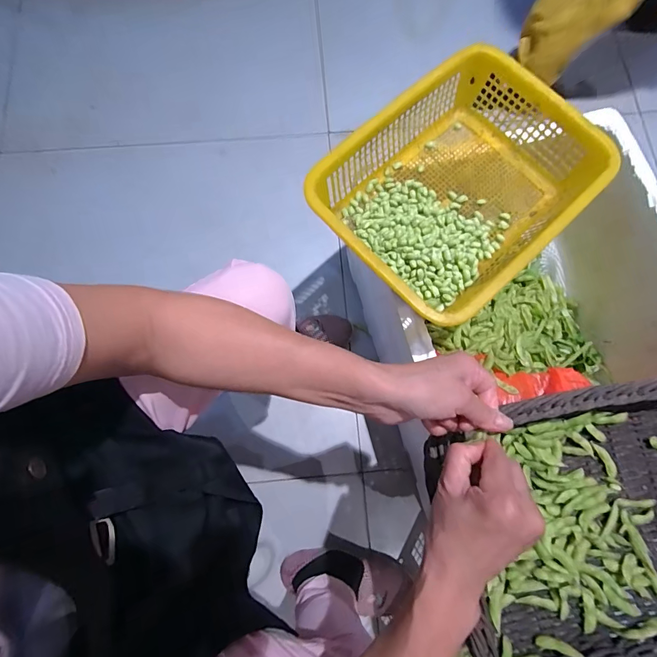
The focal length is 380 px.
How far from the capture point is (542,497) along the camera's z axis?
0.458 meters

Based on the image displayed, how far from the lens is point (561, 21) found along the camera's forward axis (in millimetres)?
803

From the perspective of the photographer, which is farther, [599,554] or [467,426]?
[599,554]

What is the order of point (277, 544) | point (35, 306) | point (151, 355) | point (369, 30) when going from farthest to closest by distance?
point (369, 30) → point (277, 544) → point (151, 355) → point (35, 306)

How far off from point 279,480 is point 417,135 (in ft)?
2.207

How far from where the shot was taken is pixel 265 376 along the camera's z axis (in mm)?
321

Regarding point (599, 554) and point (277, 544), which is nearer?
point (599, 554)

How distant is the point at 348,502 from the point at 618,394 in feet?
1.713

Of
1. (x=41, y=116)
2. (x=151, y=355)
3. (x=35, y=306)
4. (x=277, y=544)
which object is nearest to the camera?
(x=35, y=306)

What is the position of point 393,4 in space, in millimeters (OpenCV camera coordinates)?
(222, -1105, 1305)

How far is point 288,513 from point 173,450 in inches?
16.23

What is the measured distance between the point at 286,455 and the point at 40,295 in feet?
2.039

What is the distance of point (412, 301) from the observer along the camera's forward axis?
1.443 feet

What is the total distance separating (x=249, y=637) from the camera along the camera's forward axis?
1.281ft

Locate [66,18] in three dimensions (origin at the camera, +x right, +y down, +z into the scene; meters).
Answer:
(-0.724, -0.856, 1.058)

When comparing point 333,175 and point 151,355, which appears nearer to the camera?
point 151,355

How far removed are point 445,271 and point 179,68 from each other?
1.135 metres

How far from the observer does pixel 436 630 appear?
0.275m

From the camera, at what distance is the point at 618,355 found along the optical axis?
0.741 m

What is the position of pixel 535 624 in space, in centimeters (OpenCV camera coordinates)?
(23.3, 33.2, 43.0)

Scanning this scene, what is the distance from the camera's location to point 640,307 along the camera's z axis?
0.680m

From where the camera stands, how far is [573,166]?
0.546 m

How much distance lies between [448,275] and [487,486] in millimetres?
298
